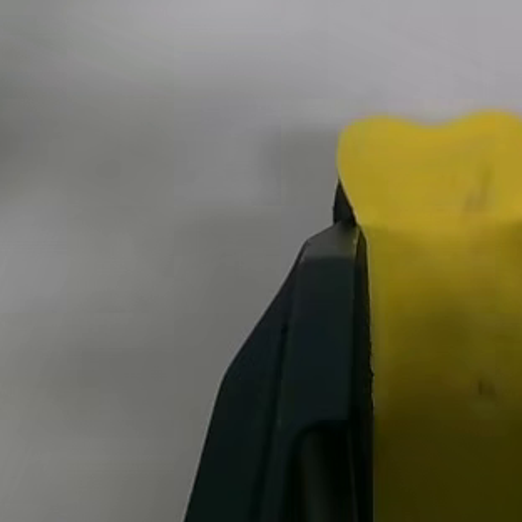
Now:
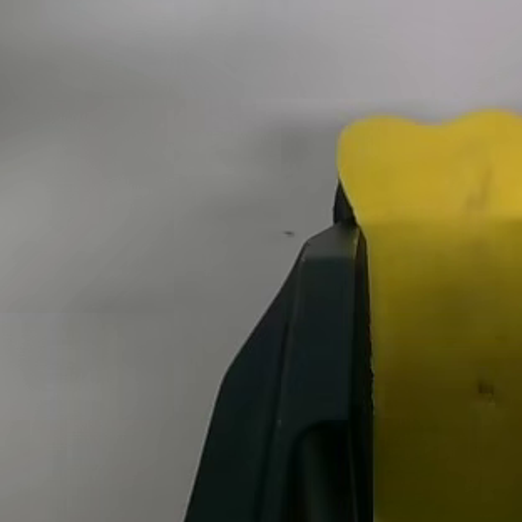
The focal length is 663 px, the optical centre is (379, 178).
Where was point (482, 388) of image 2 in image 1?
moved
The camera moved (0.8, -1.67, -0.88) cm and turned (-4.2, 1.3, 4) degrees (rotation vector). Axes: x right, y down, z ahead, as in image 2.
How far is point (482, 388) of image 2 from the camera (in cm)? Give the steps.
In image 1: it moved, so can't triangulate
Estimated depth ≈ 8.2 cm
